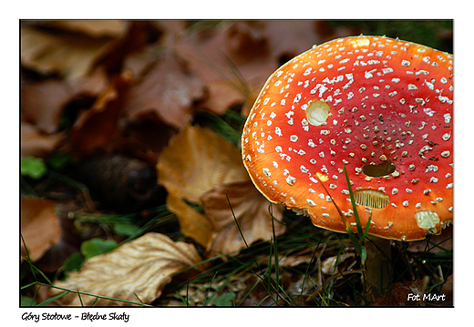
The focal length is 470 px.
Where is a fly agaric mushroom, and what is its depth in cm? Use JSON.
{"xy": [358, 134], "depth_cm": 23.0}
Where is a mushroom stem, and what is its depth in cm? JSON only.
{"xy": [377, 266], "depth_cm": 26.0}
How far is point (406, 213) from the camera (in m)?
0.209
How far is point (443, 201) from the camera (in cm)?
21.0
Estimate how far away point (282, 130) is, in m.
0.230
